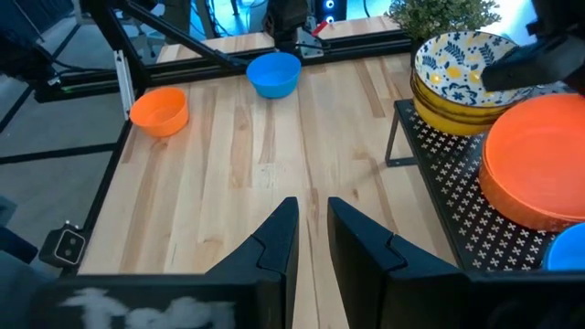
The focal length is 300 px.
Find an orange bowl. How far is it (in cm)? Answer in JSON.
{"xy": [159, 112], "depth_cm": 64.8}
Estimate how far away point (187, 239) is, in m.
0.467
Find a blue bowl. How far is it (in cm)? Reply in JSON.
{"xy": [272, 71], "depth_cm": 68.0}
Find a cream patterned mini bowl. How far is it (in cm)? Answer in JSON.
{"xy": [455, 54], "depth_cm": 35.8}
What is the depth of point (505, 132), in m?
0.304
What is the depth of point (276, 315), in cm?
5.3
